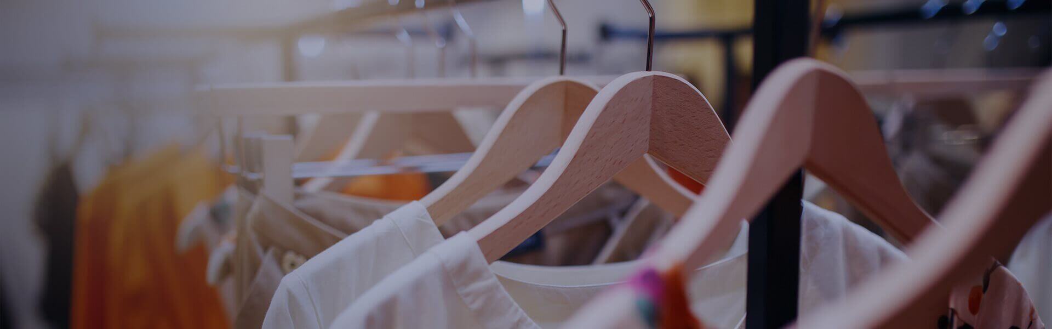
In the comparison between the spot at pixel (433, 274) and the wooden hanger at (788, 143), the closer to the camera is the wooden hanger at (788, 143).
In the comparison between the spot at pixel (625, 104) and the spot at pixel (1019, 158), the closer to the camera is the spot at pixel (1019, 158).
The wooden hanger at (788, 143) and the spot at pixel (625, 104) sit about 23.5 centimetres from each other.
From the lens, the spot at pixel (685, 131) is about 82.0 centimetres away.
